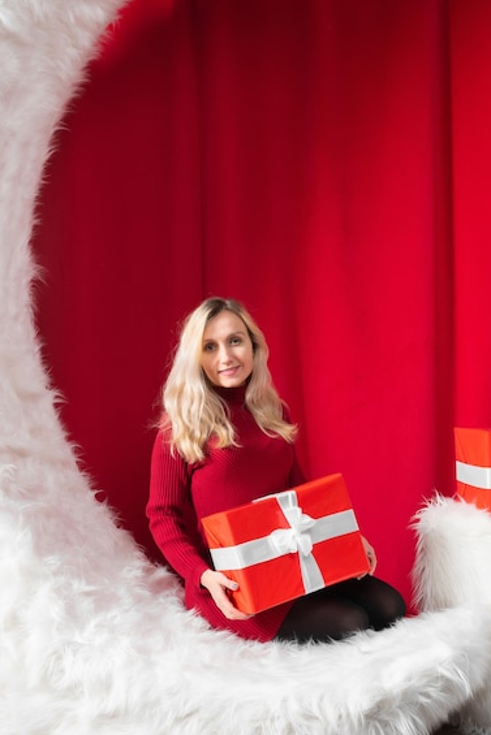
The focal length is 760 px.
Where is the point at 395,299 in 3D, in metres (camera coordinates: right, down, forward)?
(0.38, -0.17, 1.94)

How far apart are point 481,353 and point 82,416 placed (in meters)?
0.98

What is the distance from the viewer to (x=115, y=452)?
5.90 ft

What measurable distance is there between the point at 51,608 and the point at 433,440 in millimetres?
1031

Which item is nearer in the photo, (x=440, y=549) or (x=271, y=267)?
(x=440, y=549)

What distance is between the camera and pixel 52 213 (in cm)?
176

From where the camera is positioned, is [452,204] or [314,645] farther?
[452,204]

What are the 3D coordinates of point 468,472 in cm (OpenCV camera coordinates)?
(47, 22, 159)

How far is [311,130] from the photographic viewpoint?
6.59ft

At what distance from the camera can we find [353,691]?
1.17m

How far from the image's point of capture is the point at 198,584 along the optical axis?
4.83ft

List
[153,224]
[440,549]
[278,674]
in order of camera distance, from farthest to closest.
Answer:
1. [153,224]
2. [440,549]
3. [278,674]

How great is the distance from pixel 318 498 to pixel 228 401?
36 cm

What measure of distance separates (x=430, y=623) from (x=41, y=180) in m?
1.21

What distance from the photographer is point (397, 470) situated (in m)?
1.93

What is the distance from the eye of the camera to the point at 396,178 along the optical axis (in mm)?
1953

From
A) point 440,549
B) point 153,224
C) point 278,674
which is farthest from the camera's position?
point 153,224

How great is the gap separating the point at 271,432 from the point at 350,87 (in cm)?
95

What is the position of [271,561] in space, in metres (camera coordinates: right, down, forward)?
(0.05, 0.34, 1.35)

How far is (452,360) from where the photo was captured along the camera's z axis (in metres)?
1.94

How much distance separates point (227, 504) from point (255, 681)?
421mm

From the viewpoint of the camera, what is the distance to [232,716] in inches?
44.4

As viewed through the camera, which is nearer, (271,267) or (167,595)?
(167,595)
